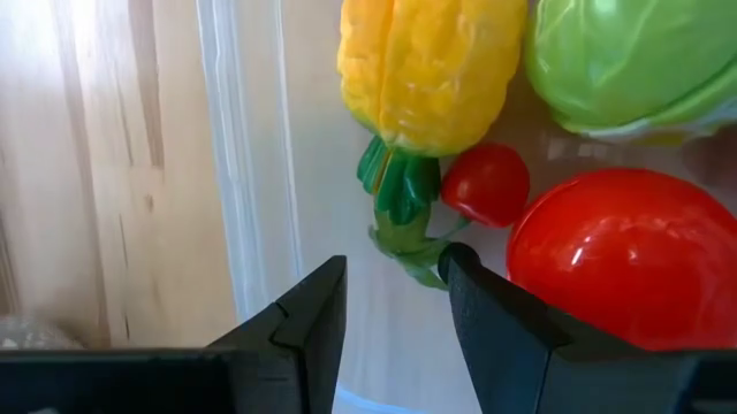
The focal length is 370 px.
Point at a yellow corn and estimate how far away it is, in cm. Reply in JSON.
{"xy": [426, 70], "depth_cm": 8.8}
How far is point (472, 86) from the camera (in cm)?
8.9
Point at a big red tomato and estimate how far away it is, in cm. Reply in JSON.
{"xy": [628, 259], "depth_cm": 8.3}
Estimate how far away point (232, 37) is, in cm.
14.4
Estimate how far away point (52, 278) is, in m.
0.198
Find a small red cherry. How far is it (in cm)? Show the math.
Pixel: (487, 184)
Opposite edges: (466, 217), (514, 149)
Size in the image = sqrt((514 - 466)^2 + (217 - 149)^2) = 83 px
Real size ≈ 2.4 cm
Distance from the camera = focal length * real size / size in the image = 370 * 2.4 / 83 = 10.7 cm
